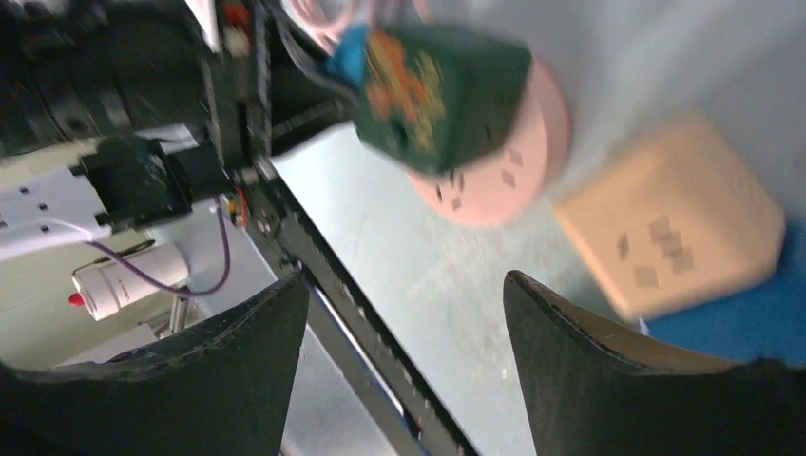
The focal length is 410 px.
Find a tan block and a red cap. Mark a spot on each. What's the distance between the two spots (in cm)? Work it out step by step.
Tan block: pixel (673, 220), depth: about 14.1 cm
Red cap: pixel (76, 301), depth: about 68.1 cm
Gap in the image plane: about 66.1 cm
Depth gap = 68.1 - 14.1 = 54.0 cm
Distance = sqrt(gap in the image plane^2 + depth gap^2) = sqrt(66.1^2 + 54.0^2) = 85.4 cm
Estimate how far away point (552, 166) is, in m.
0.213
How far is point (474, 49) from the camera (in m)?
0.159
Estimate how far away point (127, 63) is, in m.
0.159
